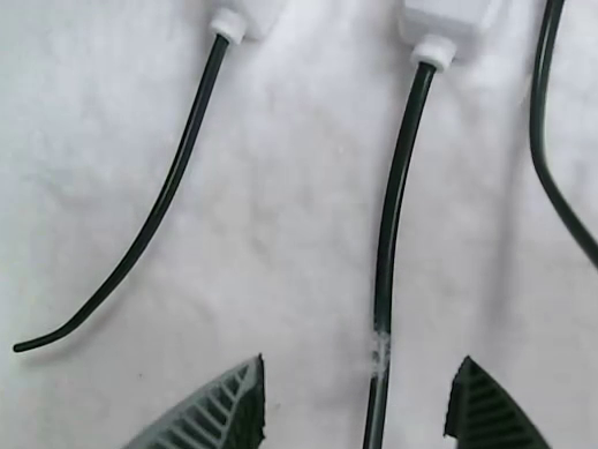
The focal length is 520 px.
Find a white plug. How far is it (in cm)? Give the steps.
Location: (445, 29)
Opposite edges: (401, 35), (485, 35)
Apparent span = 485 - 401 = 84 px
Real span ≈ 2.2 cm
Distance = focal length × real span / apparent span = 520 × 2.2 / 84 = 13.6 cm
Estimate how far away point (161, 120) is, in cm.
16.7
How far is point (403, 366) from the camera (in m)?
0.147
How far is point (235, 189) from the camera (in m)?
0.160
